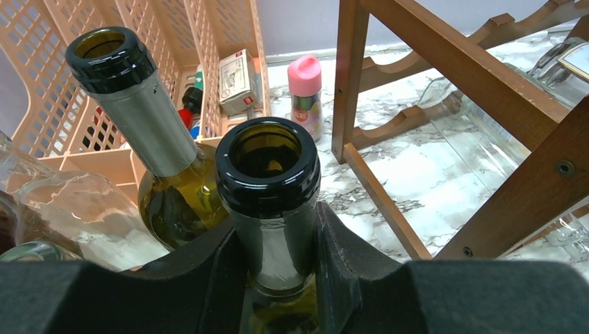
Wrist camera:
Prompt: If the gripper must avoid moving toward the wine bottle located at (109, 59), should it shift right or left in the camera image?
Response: right

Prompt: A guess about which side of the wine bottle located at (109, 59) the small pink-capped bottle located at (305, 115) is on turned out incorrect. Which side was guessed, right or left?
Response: left

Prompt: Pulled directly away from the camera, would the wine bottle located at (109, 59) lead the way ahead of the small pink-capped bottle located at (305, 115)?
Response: no

